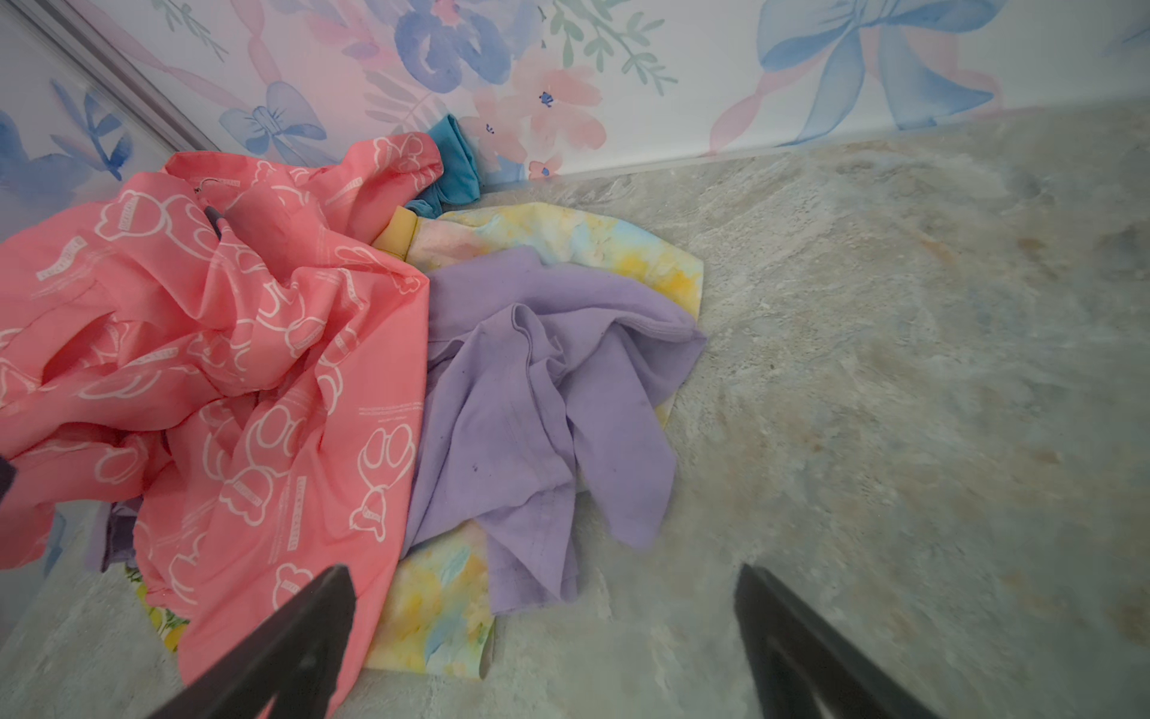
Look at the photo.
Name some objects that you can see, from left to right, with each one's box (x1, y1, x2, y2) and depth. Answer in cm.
1. coral pink cloth: [0, 134, 441, 706]; 25.6 cm
2. purple cloth: [84, 497, 143, 572]; 28.3 cm
3. yellow tie-dye cloth: [365, 203, 703, 678]; 23.7 cm
4. purple cloth: [404, 247, 706, 613]; 24.3 cm
5. teal cloth: [405, 114, 480, 219]; 41.9 cm

